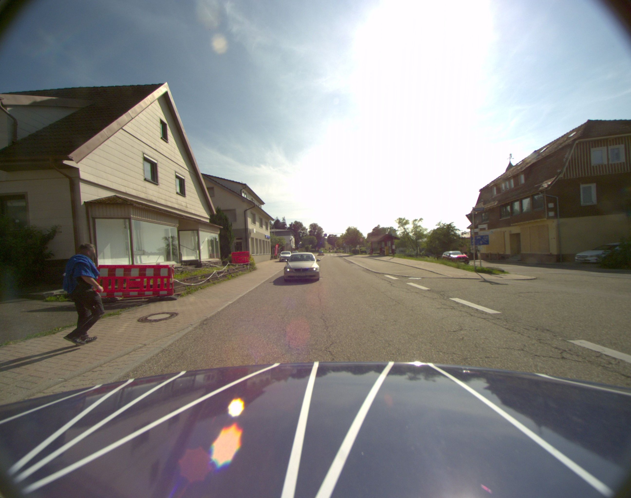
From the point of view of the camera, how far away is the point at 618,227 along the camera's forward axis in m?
18.6

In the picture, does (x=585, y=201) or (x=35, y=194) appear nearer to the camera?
(x=35, y=194)

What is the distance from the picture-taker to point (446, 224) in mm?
45526

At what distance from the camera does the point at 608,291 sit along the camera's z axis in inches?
324

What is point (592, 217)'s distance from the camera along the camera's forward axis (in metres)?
19.0

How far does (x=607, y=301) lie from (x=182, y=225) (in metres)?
18.1

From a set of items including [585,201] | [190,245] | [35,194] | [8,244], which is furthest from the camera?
[585,201]

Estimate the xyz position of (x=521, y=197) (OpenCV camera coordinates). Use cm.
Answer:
(2065, -546, 2231)

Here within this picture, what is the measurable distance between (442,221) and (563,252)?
28225mm

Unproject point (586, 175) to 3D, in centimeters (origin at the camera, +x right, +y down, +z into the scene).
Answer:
(2314, -649, 1904)

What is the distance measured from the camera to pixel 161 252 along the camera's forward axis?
11.5m

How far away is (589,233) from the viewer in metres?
19.1

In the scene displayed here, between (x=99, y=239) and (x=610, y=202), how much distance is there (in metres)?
34.7

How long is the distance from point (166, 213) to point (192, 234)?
107 inches

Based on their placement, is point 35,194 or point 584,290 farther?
point 584,290

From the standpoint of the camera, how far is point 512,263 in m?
24.2

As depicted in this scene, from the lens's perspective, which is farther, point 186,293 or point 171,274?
point 186,293

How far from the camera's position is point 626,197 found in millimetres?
18462

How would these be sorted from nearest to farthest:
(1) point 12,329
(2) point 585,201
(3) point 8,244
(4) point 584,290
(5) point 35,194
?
(1) point 12,329 → (3) point 8,244 → (5) point 35,194 → (4) point 584,290 → (2) point 585,201

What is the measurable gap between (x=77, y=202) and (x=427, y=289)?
42.7ft

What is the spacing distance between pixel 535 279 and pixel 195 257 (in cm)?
2031

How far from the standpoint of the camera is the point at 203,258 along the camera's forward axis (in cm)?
1589

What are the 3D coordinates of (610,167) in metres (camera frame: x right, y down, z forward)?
(24.70, -7.07, 18.62)
